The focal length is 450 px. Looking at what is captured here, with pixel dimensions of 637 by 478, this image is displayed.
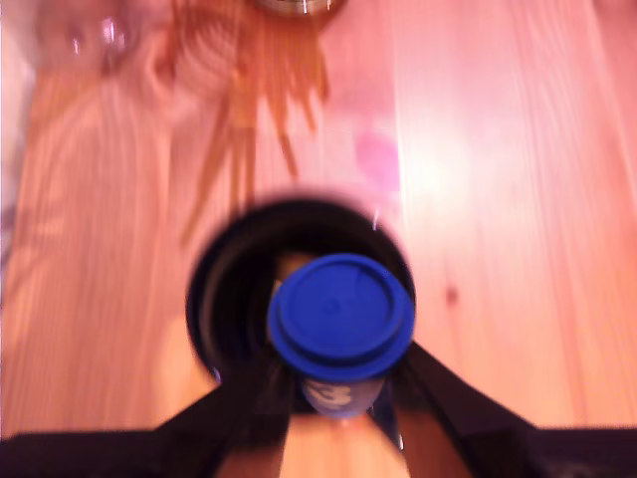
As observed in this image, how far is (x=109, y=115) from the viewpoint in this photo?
0.286 meters

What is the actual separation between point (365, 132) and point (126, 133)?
150mm

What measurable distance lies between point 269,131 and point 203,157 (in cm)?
4.4

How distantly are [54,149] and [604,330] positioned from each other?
1.125ft

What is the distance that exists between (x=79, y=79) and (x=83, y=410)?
205 millimetres

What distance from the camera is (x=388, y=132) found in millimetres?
285

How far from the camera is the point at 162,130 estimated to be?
0.930 ft

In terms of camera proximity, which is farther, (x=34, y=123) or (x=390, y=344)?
(x=34, y=123)

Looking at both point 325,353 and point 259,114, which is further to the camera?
point 259,114

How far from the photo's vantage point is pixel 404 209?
0.272m

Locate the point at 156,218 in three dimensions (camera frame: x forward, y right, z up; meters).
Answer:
(0.269, -0.098, 0.014)

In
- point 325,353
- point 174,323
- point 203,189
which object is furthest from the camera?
point 203,189

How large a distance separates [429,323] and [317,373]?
0.165 m

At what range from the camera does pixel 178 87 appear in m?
0.292

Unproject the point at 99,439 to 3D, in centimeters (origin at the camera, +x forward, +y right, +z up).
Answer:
(5.5, -2.7, -2.4)

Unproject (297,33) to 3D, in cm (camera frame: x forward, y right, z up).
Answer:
(30.3, -1.6, 14.1)

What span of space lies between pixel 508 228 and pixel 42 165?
0.285m

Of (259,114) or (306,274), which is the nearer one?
(306,274)

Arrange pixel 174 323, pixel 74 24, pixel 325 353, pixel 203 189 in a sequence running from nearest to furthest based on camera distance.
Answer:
1. pixel 325 353
2. pixel 174 323
3. pixel 203 189
4. pixel 74 24

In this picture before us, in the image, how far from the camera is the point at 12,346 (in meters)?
0.249

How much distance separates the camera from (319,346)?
0.336 feet

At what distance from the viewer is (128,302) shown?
256 millimetres

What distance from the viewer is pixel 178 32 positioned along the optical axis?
0.302 metres
